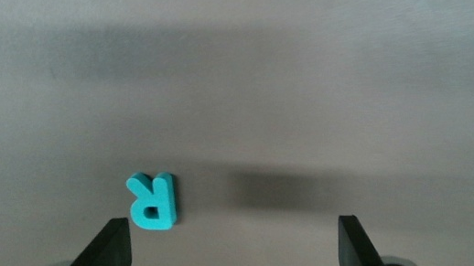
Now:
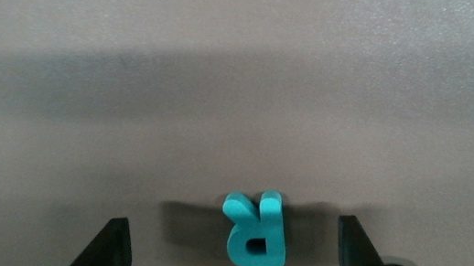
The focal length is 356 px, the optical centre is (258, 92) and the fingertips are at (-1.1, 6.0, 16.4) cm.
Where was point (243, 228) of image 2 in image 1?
[141, 198]
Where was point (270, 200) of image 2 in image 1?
[160, 179]
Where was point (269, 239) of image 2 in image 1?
[160, 208]
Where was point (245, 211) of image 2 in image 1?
[142, 187]
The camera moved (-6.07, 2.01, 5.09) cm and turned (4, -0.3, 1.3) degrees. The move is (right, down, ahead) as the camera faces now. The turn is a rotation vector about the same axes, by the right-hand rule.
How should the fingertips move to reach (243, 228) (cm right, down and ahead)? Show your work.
Match in image 1: (141, 198)
Lens distortion: small
With the camera's turn undone = (141, 198) rotated by (-4, 0.3, -1.3) degrees = (143, 228)
Shift in x = 143 - 243 = -100 px
Pixels from centre = 143 - 258 = -115 px
Depth = (focal length * move right - pixels from centre * move ahead) / shift = (356 * (-6.07) - (-115) * 5.09) / (-100) = (-2160.92 - (-585.35)) / (-100) = -1575.57 / (-100) = 15.8 cm
Right of the camera = (x - centre x) * depth / focal length = (243 - 258) * 15.8 / 356 = -0.7 cm
Down from the camera = (y - centre y) * depth / focal length = (228 - 92) * 15.8 / 356 = 6.0 cm
Offset = (right, down, depth) - fingertips = (-0.7, 6.0, 15.8) - (-1.1, 6.0, 16.4) = (0.4, 0.0, -0.6) cm
Between the fingers? yes
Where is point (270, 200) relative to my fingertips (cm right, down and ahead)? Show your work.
Match in image 1: (160, 179)
Lens distortion: small
With the camera's turn undone = (160, 179) rotated by (-4, 0.3, -1.3) degrees = (162, 208)
Shift in x = 162 - 270 = -108 px
Pixels from centre = 162 - 258 = -96 px
Depth = (focal length * move right - pixels from centre * move ahead) / shift = (356 * (-6.07) - (-96) * 5.09) / (-108) = (-2160.92 - (-488.64)) / (-108) = -1672.28 / (-108) = 15.5 cm
Right of the camera = (x - centre x) * depth / focal length = (270 - 258) * 15.5 / 356 = 0.5 cm
Down from the camera = (y - centre y) * depth / focal length = (200 - 92) * 15.5 / 356 = 4.7 cm
Offset = (right, down, depth) - fingertips = (0.5, 4.7, 15.5) - (-1.1, 6.0, 16.4) = (1.6, -1.3, -0.9) cm
Between the fingers? maybe
